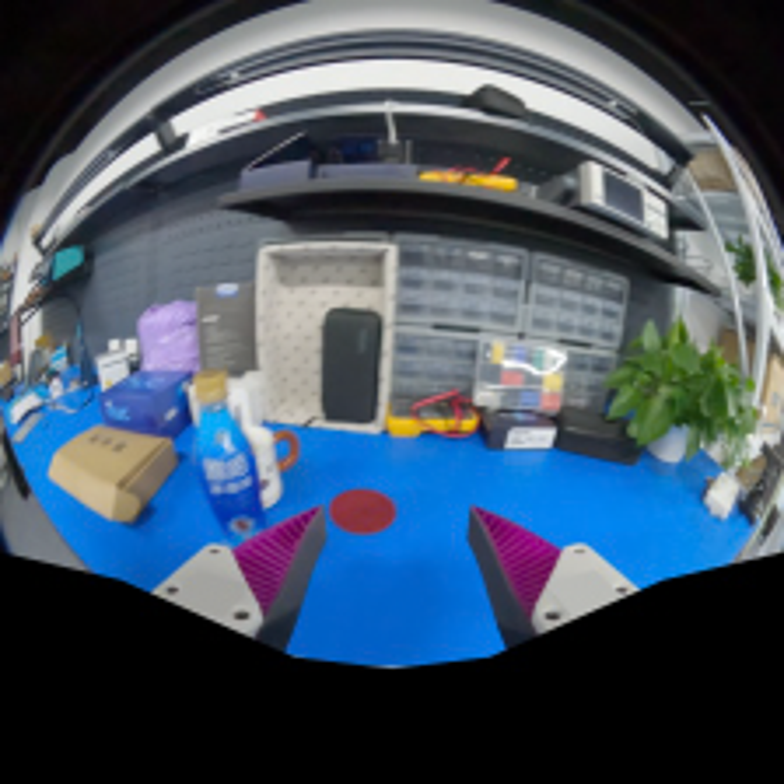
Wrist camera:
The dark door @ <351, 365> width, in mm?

It measures about 96 mm.

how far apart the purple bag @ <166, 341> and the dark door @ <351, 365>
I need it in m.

Just about 0.459 m.

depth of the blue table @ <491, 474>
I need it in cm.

48.1 cm or so.

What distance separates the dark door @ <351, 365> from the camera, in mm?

Its depth is about 543 mm.

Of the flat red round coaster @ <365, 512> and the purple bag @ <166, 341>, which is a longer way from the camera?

the purple bag

